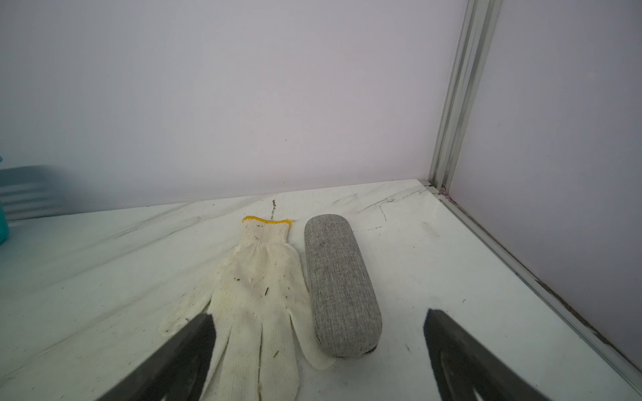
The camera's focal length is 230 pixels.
distance the surface at (x=283, y=200) and the surface at (x=553, y=191)
Use millimeters.
362 mm
Compare the depth of the surface at (x=239, y=21) and the surface at (x=553, y=191). Which is farther?
The surface at (x=239, y=21)
Is the surface at (x=69, y=258) in excess of 220 mm from the lens? True or false?
True
Quick one: the surface at (x=168, y=281) or the surface at (x=283, y=200), which is farther out from the camera?
The surface at (x=283, y=200)
the camera and the surface at (x=95, y=215) less than 800 mm apart? True or false?
True
What's the spatial distance between the surface at (x=233, y=352) and the surface at (x=168, y=281), in millimeters?
125 mm
